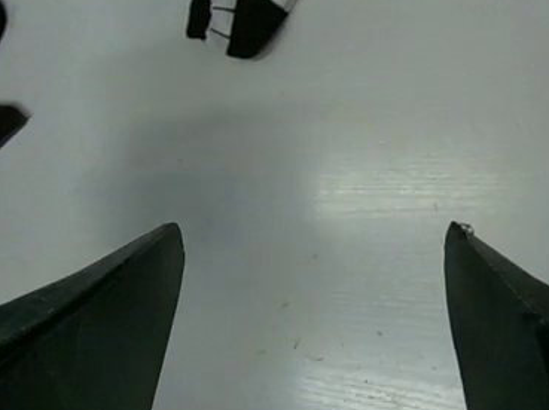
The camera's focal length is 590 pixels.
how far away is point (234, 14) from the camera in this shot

Approx. 44.7 cm.

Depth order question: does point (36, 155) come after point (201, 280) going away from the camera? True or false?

True.

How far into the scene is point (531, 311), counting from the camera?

Approx. 8.8 cm.

